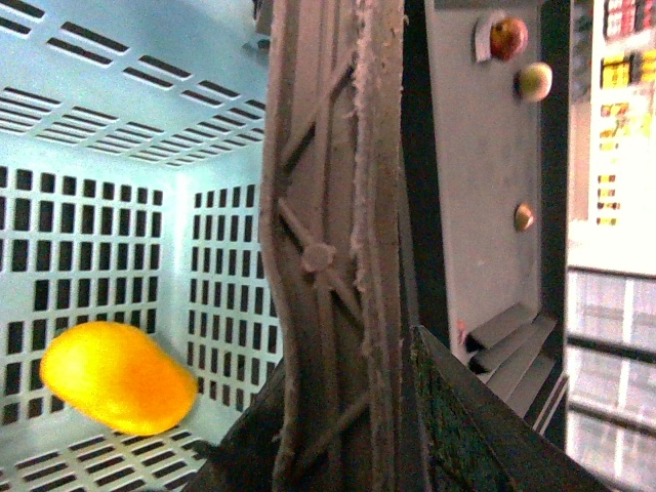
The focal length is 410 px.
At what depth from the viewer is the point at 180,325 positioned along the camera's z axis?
0.358 meters

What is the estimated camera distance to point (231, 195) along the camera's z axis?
327mm

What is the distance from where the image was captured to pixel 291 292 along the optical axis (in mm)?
76

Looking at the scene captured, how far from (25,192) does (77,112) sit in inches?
3.35

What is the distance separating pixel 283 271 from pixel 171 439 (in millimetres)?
293

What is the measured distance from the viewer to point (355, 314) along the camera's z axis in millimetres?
75

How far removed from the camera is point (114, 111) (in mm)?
235

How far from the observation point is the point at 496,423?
68 millimetres

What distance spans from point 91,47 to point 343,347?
17.9 centimetres

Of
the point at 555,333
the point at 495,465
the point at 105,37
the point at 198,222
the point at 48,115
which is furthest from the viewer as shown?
the point at 555,333

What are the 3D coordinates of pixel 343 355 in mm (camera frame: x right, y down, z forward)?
(3, 19, 75)

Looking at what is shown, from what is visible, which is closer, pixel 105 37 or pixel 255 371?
pixel 105 37

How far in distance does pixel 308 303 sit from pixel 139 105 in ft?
0.674

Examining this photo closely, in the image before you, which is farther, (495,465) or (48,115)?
(48,115)

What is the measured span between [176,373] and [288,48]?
0.306 metres

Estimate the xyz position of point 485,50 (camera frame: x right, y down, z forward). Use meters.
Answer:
(0.323, -0.412, 0.831)

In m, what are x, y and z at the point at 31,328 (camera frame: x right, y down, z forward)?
(-0.210, 0.054, 0.288)

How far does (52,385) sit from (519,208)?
1067 millimetres

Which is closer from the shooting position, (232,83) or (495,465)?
(495,465)

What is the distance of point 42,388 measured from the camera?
0.293 metres

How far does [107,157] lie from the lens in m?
0.316

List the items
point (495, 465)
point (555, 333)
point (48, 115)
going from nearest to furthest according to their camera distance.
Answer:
point (495, 465) → point (48, 115) → point (555, 333)

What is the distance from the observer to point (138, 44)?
0.173 metres
